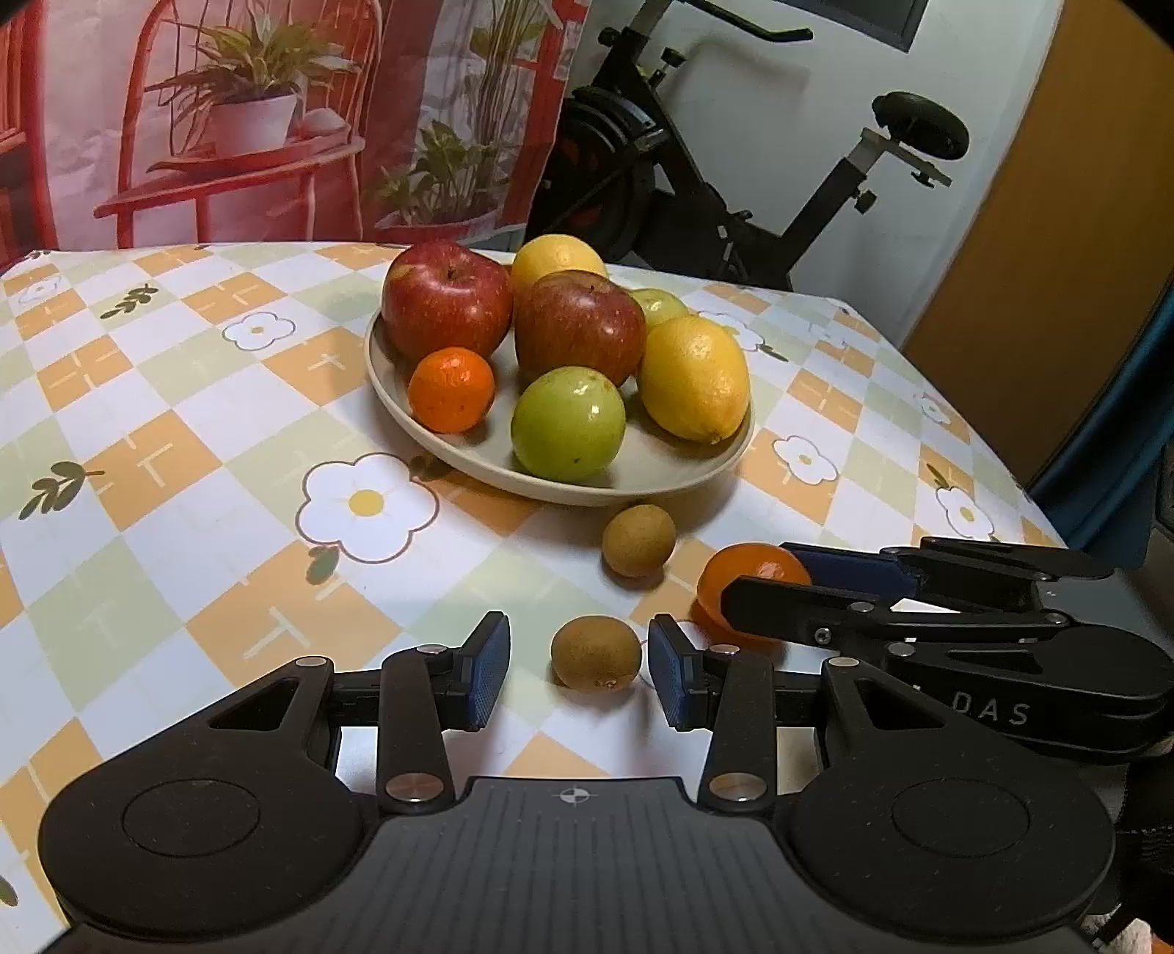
Which one's further back, the exercise bike or the beige plate? Answer in a sentence.
The farther one is the exercise bike.
Please tell me the depth of the green fruit at pixel (569,422) as seen from the camera. Round it. Answer in a sentence.
Its depth is about 8 in.
Before I pick it up, is the small orange at pixel (450,389) wider than 2 in?
no
